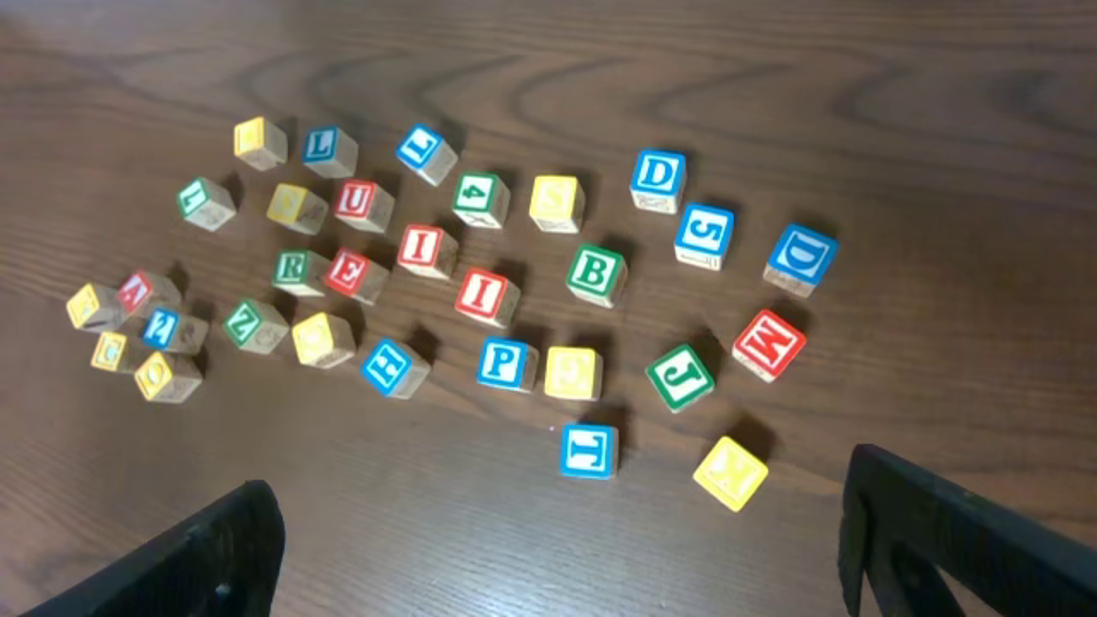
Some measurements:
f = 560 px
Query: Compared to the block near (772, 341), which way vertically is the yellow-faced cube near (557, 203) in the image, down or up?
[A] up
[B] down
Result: A
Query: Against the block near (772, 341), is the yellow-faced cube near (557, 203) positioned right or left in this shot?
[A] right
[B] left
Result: B
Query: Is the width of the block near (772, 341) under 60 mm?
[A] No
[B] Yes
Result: B
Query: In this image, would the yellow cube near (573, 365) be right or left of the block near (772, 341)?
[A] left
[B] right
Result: A
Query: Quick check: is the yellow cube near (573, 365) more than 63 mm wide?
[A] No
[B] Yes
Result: A
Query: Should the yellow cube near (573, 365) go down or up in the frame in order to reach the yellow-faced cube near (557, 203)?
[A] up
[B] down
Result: A
